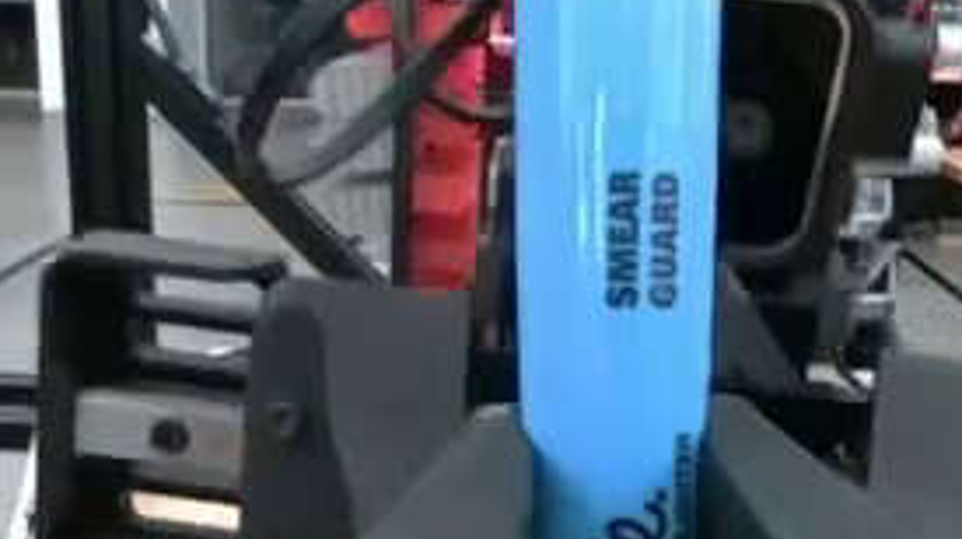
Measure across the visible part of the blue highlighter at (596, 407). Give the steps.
Actual span ≈ 1.5 cm
Endpoints: (519, 407), (704, 407)
Span in pixels = 704 − 519 = 185 px
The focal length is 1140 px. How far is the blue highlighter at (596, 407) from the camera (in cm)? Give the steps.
Depth = focal length × actual span ÷ span in pixels = 1140 × 1.5 ÷ 185 = 9.2 cm
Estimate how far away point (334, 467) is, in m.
0.149
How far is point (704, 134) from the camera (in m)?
0.093
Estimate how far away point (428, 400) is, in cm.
15.1
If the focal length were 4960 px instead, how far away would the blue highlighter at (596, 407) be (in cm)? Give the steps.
Depth = focal length × actual span ÷ span in pixels = 4960 × 1.5 ÷ 185 = 40.2 cm
